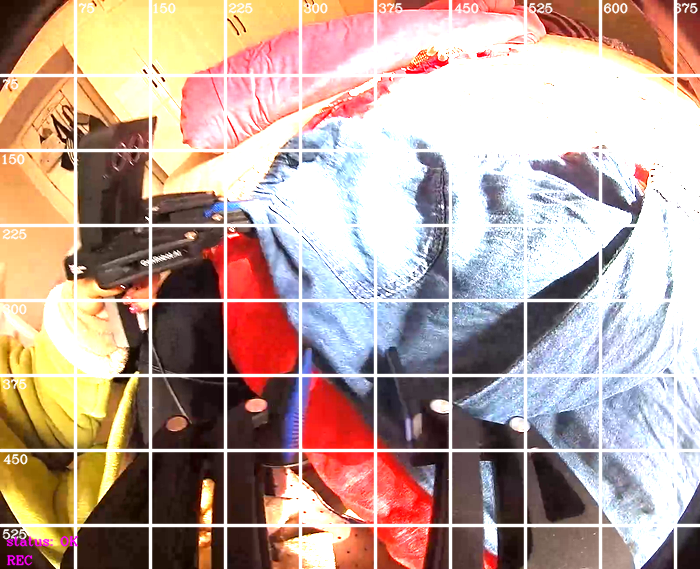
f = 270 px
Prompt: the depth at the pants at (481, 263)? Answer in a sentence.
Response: In this image, the depth of the pants at (481, 263) is roughly 11.8 centimetres.

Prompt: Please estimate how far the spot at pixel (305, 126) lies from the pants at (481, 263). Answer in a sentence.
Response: The spot at pixel (305, 126) and the pants at (481, 263) are 39.3 centimetres apart.

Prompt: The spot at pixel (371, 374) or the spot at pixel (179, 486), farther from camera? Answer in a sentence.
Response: Of the spot at pixel (371, 374) and the spot at pixel (179, 486), the one with the larger depth is the spot at pixel (371, 374).

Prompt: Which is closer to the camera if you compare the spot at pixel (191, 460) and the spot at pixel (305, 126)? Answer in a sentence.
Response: From the camera's viewpoint, the closer of the spot at pixel (191, 460) and the spot at pixel (305, 126) is the spot at pixel (191, 460).

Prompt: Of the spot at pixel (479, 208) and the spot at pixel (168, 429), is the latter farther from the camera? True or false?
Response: False

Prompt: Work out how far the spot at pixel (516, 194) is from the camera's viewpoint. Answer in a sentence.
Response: The spot at pixel (516, 194) is at a depth of 11.6 centimetres.

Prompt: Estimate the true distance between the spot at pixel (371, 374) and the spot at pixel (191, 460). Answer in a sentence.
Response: The actual distance between the spot at pixel (371, 374) and the spot at pixel (191, 460) is close to 9.1 centimetres.

